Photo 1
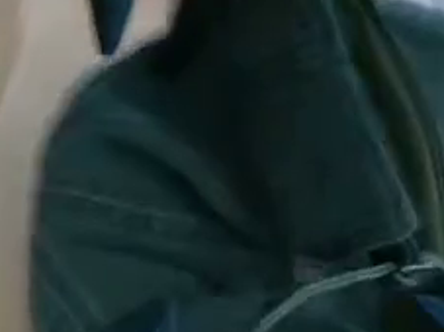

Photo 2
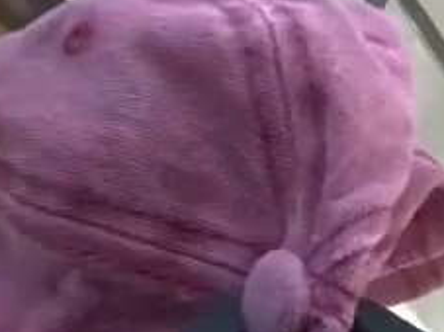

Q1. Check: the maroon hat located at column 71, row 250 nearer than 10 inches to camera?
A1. yes

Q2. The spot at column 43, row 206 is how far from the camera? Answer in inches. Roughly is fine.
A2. 5 inches, roughly.

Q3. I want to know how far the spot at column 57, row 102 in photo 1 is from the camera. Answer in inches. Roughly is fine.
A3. It's 10 inches away.

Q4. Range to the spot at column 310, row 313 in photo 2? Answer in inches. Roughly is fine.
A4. Approximately 4 inches.

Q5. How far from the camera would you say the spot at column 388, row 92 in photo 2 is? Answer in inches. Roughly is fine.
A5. That's 4 inches.

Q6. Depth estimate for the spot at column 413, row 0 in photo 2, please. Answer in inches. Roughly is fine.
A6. 60 inches from the camera.

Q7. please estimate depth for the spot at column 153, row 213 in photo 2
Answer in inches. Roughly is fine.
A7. Estimated at 5 inches.

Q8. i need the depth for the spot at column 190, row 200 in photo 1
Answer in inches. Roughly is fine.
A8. Looks like 9 inches.

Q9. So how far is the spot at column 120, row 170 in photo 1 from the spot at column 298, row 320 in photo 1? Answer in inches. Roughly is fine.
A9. I get 3 inches.

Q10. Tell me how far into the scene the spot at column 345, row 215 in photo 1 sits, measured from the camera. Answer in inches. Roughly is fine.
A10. It's roughly 8 inches from the lens.

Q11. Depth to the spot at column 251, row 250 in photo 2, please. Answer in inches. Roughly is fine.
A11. It's 4 inches away.

